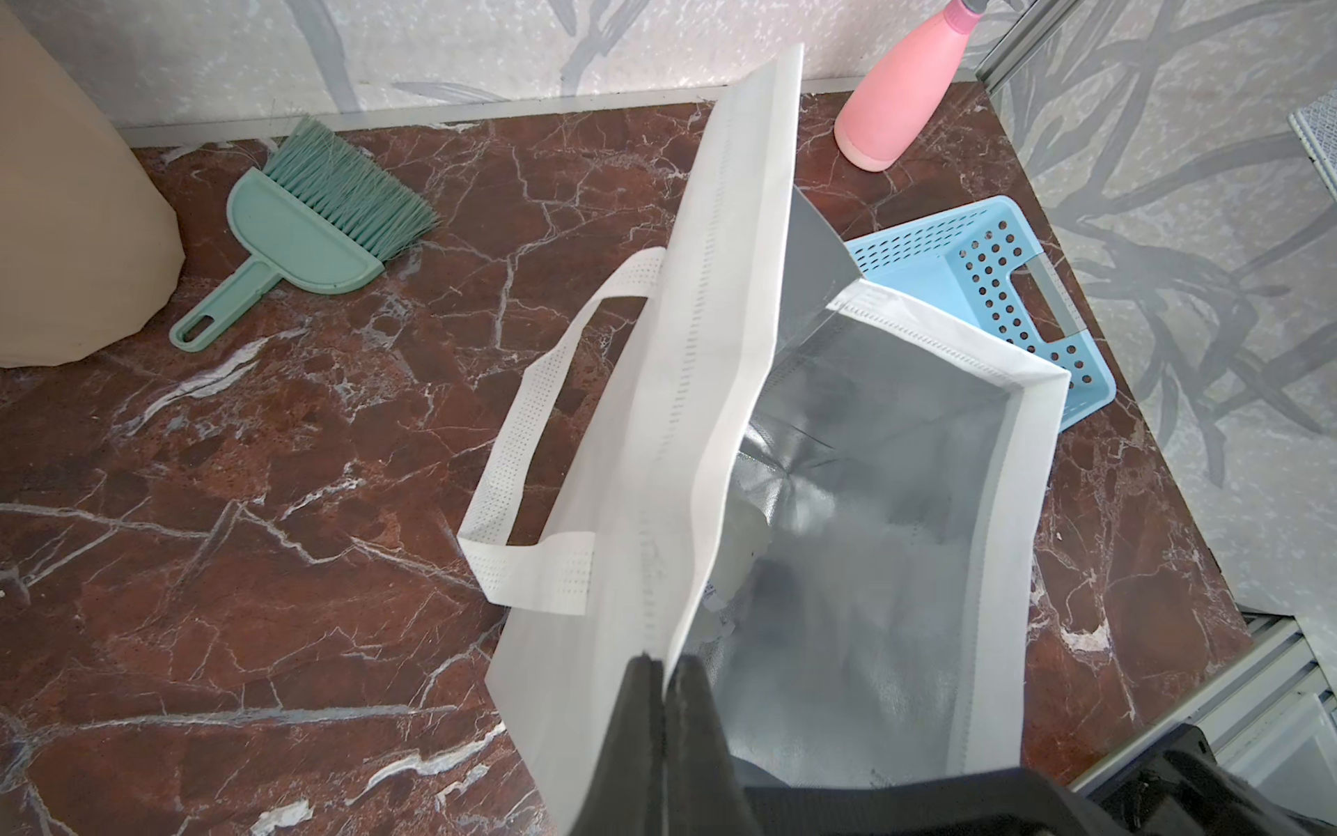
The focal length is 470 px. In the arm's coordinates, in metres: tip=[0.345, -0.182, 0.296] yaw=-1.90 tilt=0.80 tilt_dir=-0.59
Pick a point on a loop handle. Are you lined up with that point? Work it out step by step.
Loop handle: at (520, 465)
Spot straight below the gripper: (571, 598)
Gap right in the picture ~ -0.045 m
Gap up in the picture ~ 0.094 m
Picture right, in the arm's axes = (cos(yaw), sin(yaw)) = (cos(-1.90), sin(-1.90)) = (-0.323, -0.946)
Picture up, in the arm's axes = (-sin(yaw), cos(yaw)) = (0.946, -0.323)
Move = gap right * picture right + gap up * picture up = -0.045 * (-0.323, -0.946) + 0.094 * (0.946, -0.323) = (0.103, 0.012) m
New position = tip + move = (0.345, -0.182) + (0.103, 0.012) = (0.448, -0.170) m
Distance to move = sqrt(0.103**2 + 0.012**2) = 0.104 m
Lined up (within 0.02 m)? 0.104 >= 0.02, so no
